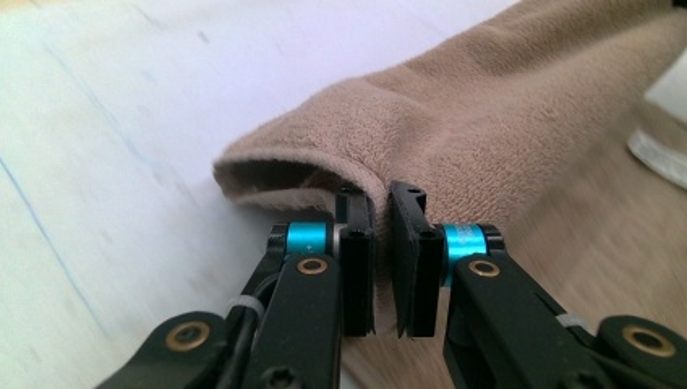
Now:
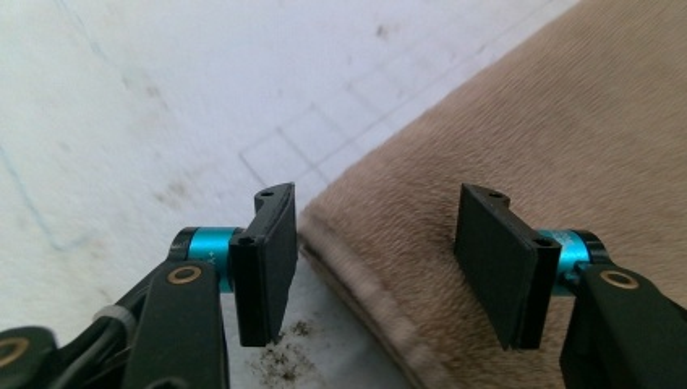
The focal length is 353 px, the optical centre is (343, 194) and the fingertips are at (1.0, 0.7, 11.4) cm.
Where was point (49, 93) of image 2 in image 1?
[91, 186]
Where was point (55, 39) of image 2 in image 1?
[95, 137]
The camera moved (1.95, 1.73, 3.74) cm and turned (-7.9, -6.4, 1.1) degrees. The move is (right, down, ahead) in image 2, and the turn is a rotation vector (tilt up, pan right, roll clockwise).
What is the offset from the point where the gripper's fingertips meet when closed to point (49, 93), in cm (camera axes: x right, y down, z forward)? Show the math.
In image 1: (91, 186)
Lens distortion: small
Corrected for the turn = (91, 186) rotated by (7.9, 6.4, -1.1) degrees = (143, 143)
Shift in x = 143 - 49 = 94 px
Pixels from centre = 143 - 343 = -200 px
Depth = (focal length · move right - pixels from centre · move ahead) / shift = (353 · 1.95 - (-200) · 3.74) / 94 = (688.35 - (-748)) / 94 = 1436.35 / 94 = 15.3 cm
Right of the camera ≈ -12.9 cm
Down from the camera ≈ -4.5 cm
Offset = (right, down, depth) - fingertips = (-12.9, -4.5, 15.3) - (1.0, 0.7, 11.4) = (-13.9, -5.2, 3.9) cm
Is that point where the fingertips would close? no
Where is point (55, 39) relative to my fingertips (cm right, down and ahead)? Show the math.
In image 1: (95, 137)
Lens distortion: small
Corrected for the turn = (95, 137) rotated by (7.9, 6.4, -1.1) degrees = (142, 96)
Shift in x = 142 - 55 = 87 px
Pixels from centre = 142 - 343 = -201 px
Depth = (focal length · move right - pixels from centre · move ahead) / shift = (353 · 1.95 - (-201) · 3.74) / 87 = (688.35 - (-751.74)) / 87 = 1440.09 / 87 = 16.6 cm
Right of the camera ≈ -13.7 cm
Down from the camera ≈ -7.4 cm
Offset = (right, down, depth) - fingertips = (-13.7, -7.4, 16.6) - (1.0, 0.7, 11.4) = (-14.7, -8.1, 5.2) cm
Is that point where the fingertips would close? no
